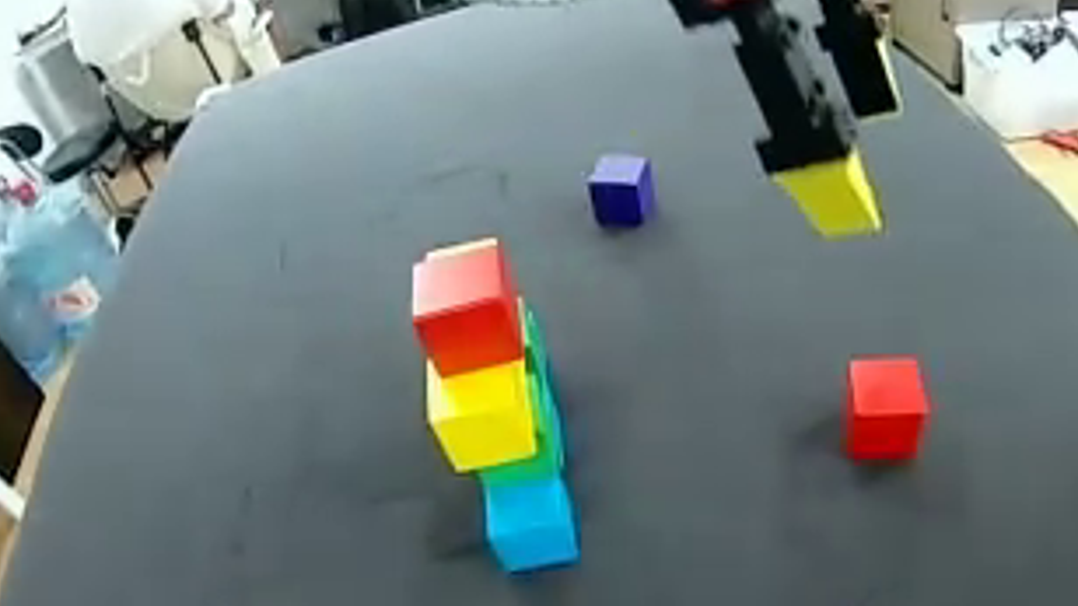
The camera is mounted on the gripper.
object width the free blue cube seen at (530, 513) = 3.4 cm.
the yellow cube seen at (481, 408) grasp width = 3.5 cm.
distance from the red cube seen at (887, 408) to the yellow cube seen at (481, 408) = 16.3 cm.
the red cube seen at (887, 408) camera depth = 27.9 cm.
